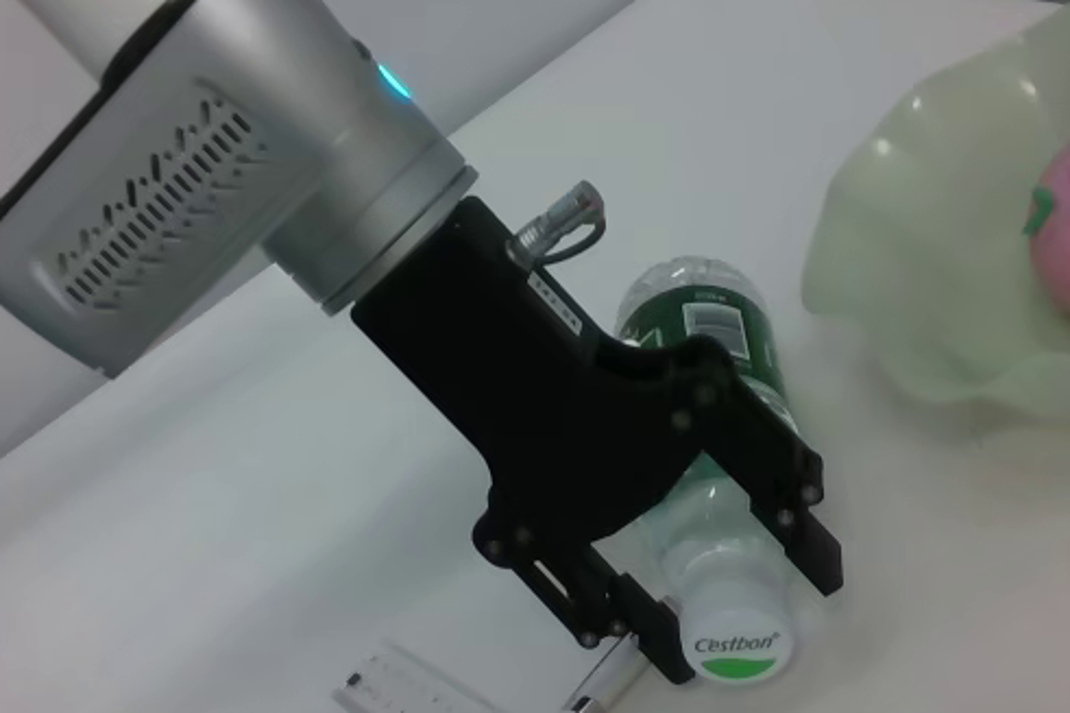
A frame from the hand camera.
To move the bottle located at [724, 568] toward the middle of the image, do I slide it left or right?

Left.

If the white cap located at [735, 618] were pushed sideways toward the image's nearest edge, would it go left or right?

Right.

